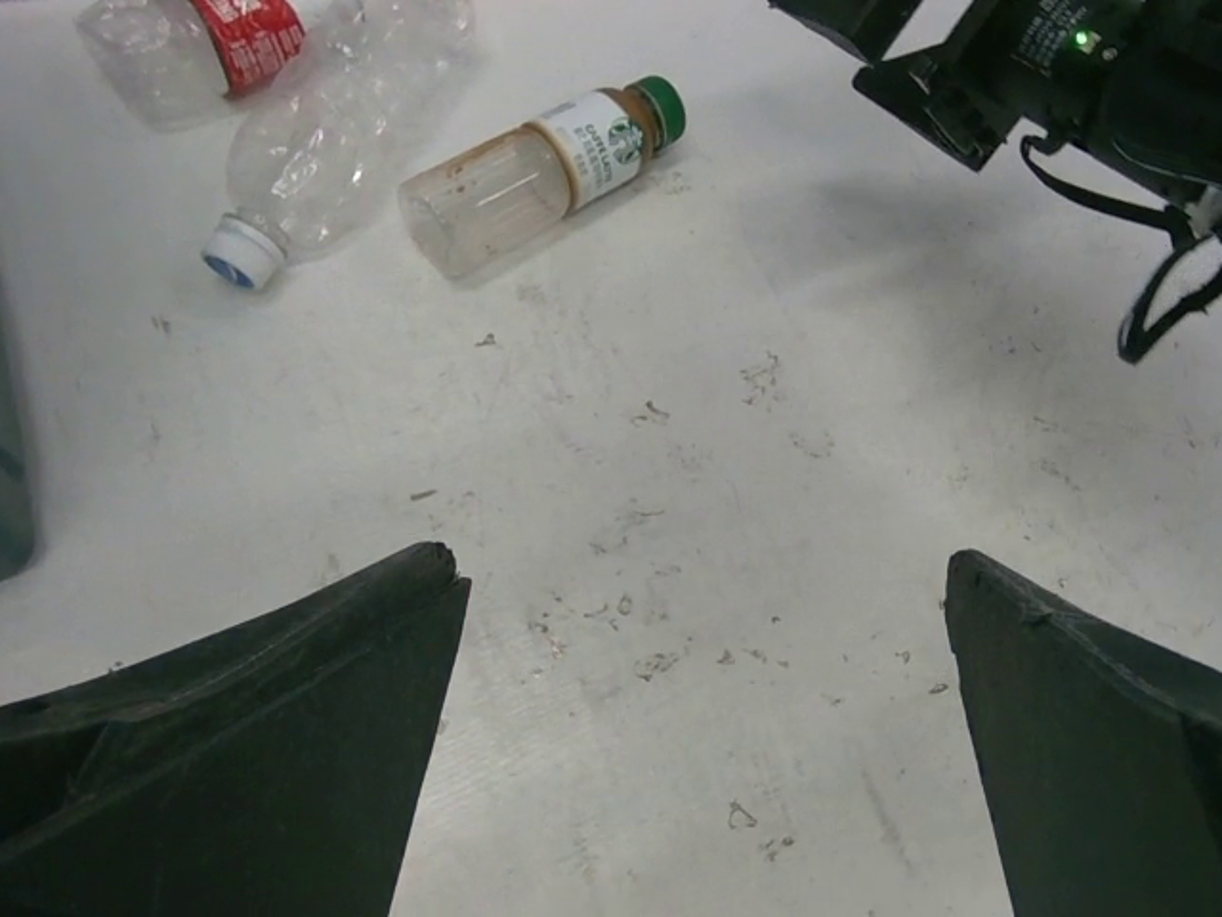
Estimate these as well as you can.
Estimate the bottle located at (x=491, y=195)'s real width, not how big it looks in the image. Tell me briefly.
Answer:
50 mm, roughly.
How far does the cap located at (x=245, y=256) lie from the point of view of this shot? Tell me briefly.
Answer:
Depth: 395 mm.
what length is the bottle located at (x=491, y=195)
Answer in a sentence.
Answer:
My estimate is 173 mm.
